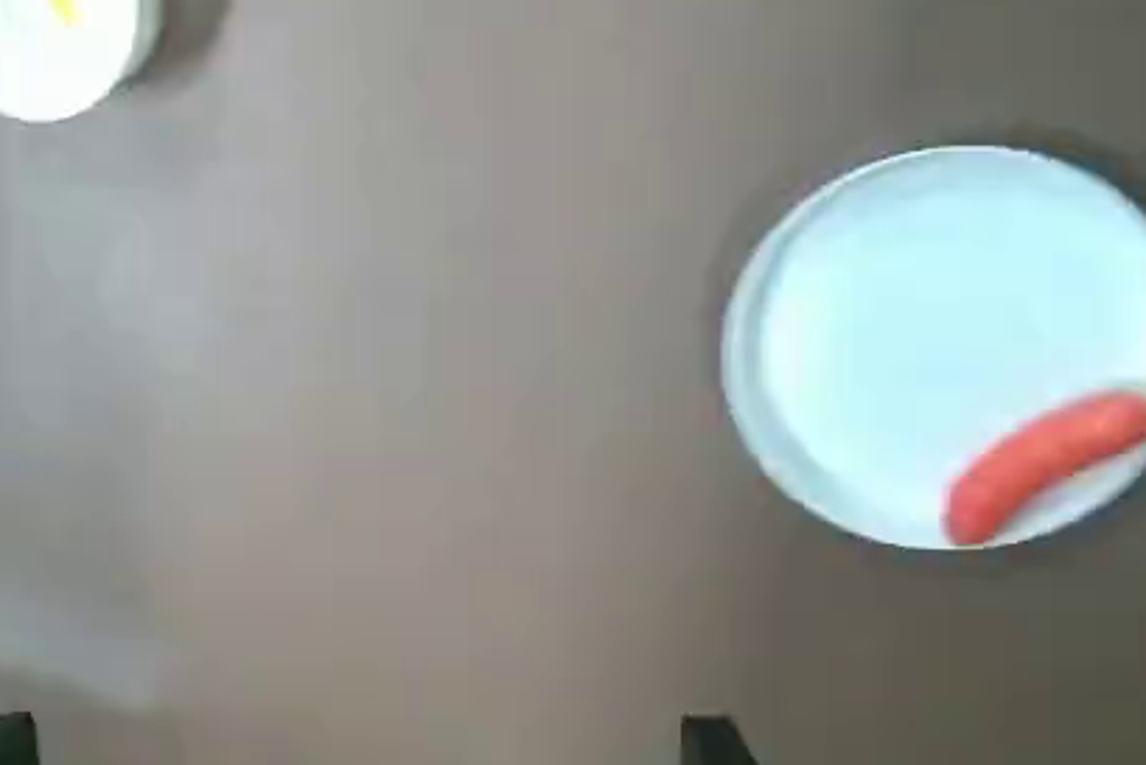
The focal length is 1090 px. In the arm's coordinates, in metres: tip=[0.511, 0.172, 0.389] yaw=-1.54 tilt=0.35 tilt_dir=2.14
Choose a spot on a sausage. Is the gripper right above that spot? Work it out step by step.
Sausage: at (1105, 424)
Spot straight below the gripper: (660, 233)
Offset right in the picture ≈ 0.189 m
Offset up in the picture ≈ -0.065 m
Picture right, in the arm's axes = (cos(yaw), sin(yaw)) = (cos(-1.54), sin(-1.54)) = (0.031, -1.000)
Picture up, in the arm's axes = (-sin(yaw), cos(yaw)) = (1.000, 0.031)
Move = offset right × picture right + offset up × picture up = 0.189 × (0.031, -1.000) + (-0.065) × (1.000, 0.031) = (-0.059, -0.191) m
Goal = tip + move = (0.511, 0.172) + (-0.059, -0.191) = (0.452, -0.019) m
Distance to move = √((-0.059)² + (-0.191)²) = 0.200 m
Lined up (within 0.02 m)? 0.200 ≥ 0.02, so no
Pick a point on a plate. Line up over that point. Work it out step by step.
Plate: at (948, 292)
Spot straight below the gripper: (660, 233)
Offset right in the picture ≈ 0.125 m
Offset up in the picture ≈ -0.019 m
Picture right, in the arm's axes = (cos(yaw), sin(yaw)) = (cos(-1.54), sin(-1.54)) = (0.031, -1.000)
Picture up, in the arm's axes = (-sin(yaw), cos(yaw)) = (1.000, 0.031)
Move = offset right × picture right + offset up × picture up = 0.125 × (0.031, -1.000) + (-0.019) × (1.000, 0.031) = (-0.015, -0.126) m
Goal = tip + move = (0.511, 0.172) + (-0.015, -0.126) = (0.496, 0.046) m
Distance to move = √((-0.015)² + (-0.126)²) = 0.127 m
Lined up to begin with (within 0.02 m)? 0.127 ≥ 0.02, so no
